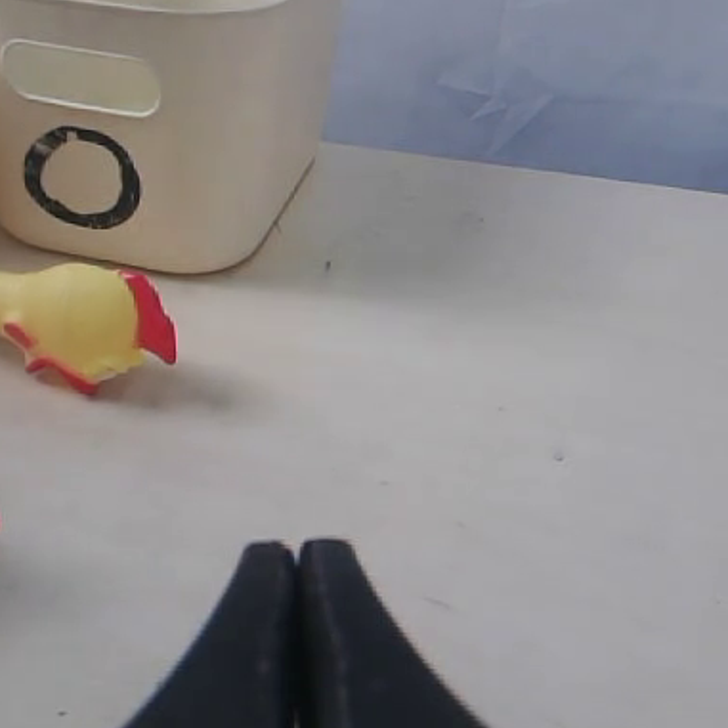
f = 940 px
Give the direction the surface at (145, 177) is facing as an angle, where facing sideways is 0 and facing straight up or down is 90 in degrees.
3
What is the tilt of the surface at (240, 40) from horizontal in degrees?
84
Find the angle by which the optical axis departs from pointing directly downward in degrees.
54
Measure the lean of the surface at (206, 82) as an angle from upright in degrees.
7
